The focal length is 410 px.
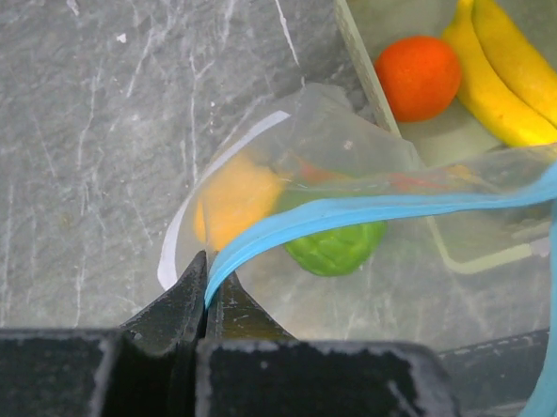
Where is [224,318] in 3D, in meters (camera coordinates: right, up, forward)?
(-0.012, -0.023, 0.085)

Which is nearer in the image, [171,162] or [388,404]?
[388,404]

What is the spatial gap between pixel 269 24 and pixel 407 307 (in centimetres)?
33.5

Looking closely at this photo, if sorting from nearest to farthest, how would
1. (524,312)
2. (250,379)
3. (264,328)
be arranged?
(250,379) < (264,328) < (524,312)

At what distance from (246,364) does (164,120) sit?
45.3cm

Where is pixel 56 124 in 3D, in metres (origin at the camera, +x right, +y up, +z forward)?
(-0.267, 0.102, 0.461)

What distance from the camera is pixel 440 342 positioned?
1.426 feet

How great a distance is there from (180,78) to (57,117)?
6.25 inches

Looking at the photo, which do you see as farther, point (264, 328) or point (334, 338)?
point (334, 338)

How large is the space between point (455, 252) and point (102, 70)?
16.45 inches

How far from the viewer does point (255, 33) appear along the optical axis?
1.456 ft

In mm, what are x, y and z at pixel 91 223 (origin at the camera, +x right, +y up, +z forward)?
(-222, -18, 460)

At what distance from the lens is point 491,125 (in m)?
0.403

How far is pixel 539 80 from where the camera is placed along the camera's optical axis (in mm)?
389

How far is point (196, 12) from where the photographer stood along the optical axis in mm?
448

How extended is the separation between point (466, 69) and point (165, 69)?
306 mm

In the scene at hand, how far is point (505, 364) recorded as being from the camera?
0.430m

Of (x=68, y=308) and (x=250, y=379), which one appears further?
(x=68, y=308)

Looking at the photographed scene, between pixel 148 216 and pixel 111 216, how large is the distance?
46 millimetres

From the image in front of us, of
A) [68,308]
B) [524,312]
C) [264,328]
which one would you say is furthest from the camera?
[68,308]

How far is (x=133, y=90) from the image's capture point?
45.4 centimetres

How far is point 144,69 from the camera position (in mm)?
453

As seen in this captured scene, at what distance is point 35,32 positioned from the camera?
1.515 feet
